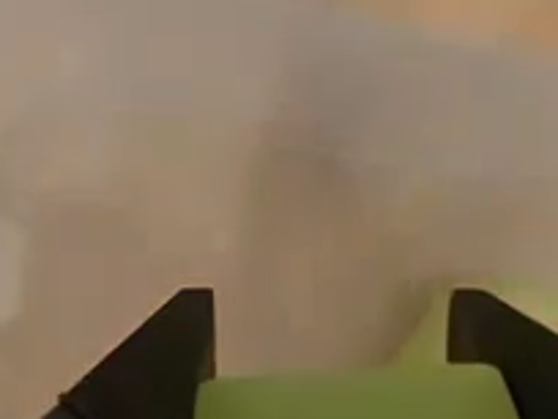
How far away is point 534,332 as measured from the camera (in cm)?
9.2

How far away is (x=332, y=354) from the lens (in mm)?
225

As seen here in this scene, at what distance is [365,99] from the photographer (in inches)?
8.97

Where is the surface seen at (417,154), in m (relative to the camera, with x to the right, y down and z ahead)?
(0.036, -0.014, 0.232)

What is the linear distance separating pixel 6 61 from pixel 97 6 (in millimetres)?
25

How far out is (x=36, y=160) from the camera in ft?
0.665

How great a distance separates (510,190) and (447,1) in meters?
0.053

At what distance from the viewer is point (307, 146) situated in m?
0.223

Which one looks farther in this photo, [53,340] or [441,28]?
[441,28]

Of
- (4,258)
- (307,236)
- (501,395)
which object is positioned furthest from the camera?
(307,236)

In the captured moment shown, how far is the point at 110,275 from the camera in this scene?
208 millimetres

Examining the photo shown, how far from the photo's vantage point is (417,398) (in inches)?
3.14

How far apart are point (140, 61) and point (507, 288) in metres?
0.114

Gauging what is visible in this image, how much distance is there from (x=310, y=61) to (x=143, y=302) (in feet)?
0.239

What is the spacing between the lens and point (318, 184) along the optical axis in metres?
0.224

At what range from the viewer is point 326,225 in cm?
22.5

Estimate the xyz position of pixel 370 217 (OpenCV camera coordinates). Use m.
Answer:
(0.023, 0.002, 0.228)

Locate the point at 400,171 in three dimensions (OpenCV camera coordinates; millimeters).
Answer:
(31, -10, 231)

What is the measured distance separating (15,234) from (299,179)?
70 millimetres

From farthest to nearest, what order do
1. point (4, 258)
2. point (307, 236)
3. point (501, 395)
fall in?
point (307, 236), point (4, 258), point (501, 395)

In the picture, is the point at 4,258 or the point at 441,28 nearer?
the point at 4,258

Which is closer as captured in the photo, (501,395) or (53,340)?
(501,395)

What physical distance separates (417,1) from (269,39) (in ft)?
0.139
